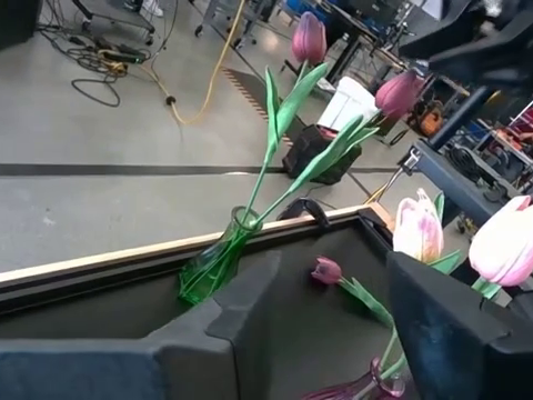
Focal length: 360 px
Input: After rotating the image 360 degrees, does the leaf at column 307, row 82 appear to the left of the green vase?
Output: no
Input: Which word wrongly describes where the leaf is relative to the green vase, right or left?
Output: left
